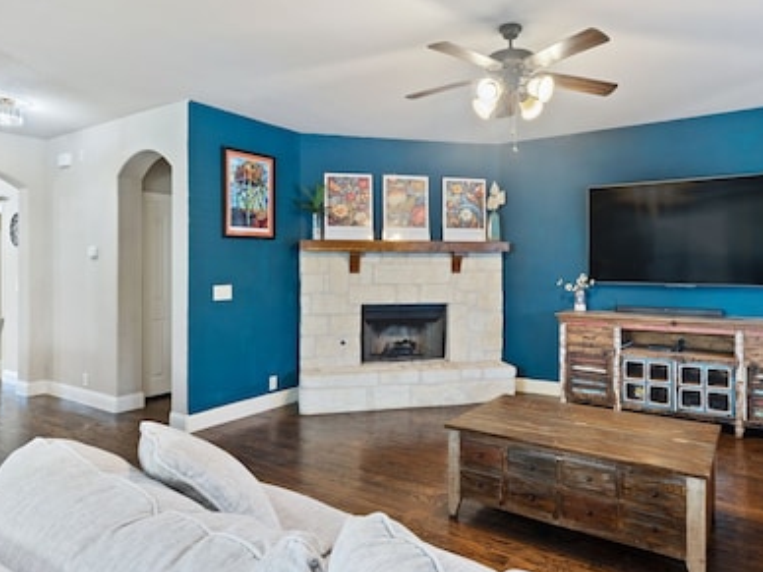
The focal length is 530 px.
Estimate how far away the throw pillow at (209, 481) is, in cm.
124.9
